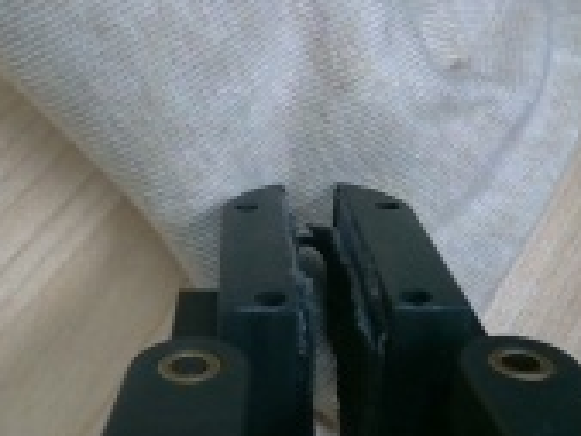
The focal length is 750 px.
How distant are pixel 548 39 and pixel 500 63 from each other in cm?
1.3

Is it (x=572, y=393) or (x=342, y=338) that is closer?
(x=572, y=393)

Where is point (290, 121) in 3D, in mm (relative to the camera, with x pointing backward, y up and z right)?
(-103, 13, 0)

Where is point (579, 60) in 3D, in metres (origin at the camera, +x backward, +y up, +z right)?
(-0.132, 0.027, 0.049)

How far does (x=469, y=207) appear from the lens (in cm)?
11.6

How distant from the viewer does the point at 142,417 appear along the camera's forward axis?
0.207 ft

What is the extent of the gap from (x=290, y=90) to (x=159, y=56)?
0.019 meters

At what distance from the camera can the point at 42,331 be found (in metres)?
0.102

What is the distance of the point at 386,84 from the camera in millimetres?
107

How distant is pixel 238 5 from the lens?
0.110m

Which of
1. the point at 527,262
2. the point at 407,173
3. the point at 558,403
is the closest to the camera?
the point at 558,403

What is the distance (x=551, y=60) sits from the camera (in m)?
0.126

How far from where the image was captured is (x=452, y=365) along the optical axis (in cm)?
7.7

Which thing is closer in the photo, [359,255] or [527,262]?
[359,255]

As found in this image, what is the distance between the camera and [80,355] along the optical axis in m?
0.103

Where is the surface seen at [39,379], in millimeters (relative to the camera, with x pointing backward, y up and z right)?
(-100, -22, -35)

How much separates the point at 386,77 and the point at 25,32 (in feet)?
0.160

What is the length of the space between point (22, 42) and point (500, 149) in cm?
7.2

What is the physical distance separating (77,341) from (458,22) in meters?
0.077

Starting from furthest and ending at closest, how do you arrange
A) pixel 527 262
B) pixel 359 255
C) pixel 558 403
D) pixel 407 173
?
pixel 527 262, pixel 407 173, pixel 359 255, pixel 558 403

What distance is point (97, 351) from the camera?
4.08 inches

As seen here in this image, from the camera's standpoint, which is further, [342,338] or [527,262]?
[527,262]
